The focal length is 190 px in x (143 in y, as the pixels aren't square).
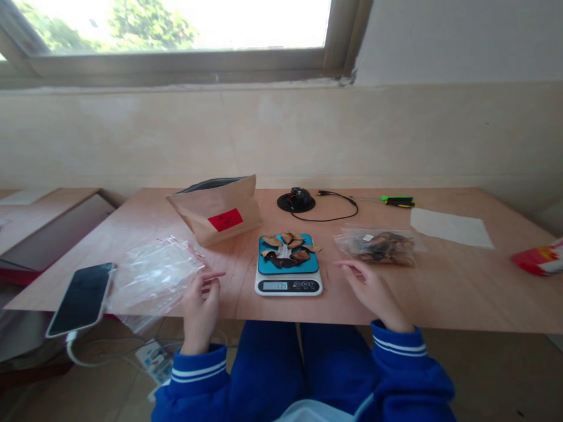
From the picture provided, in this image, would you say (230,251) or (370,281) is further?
(230,251)

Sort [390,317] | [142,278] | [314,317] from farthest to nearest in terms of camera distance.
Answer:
[142,278]
[314,317]
[390,317]

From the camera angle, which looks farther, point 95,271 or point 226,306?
point 95,271

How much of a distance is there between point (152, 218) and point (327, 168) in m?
0.60

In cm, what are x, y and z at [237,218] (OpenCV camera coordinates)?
(-10.1, 2.4, 42.5)

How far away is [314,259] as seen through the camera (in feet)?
1.33

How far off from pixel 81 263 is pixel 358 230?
2.173 ft

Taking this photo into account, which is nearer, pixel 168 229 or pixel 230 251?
pixel 230 251

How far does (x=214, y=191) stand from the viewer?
1.112ft

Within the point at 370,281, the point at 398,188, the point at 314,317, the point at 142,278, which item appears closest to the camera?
the point at 370,281

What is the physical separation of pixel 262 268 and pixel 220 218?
0.17 metres

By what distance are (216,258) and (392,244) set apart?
0.40 meters

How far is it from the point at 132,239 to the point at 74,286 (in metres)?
0.16

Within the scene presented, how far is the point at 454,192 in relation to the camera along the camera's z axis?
69.6 centimetres

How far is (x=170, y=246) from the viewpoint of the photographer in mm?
452

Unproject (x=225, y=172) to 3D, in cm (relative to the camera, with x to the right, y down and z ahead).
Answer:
(-19.6, -18.0, 64.3)

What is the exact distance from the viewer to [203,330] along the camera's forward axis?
262 millimetres

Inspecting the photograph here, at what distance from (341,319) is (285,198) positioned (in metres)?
0.43

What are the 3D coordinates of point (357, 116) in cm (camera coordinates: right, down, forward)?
(19.8, -32.7, 49.9)

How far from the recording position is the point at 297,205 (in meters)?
0.59

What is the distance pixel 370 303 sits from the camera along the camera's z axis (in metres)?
0.29

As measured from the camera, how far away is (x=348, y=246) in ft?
1.38

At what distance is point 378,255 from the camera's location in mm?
417
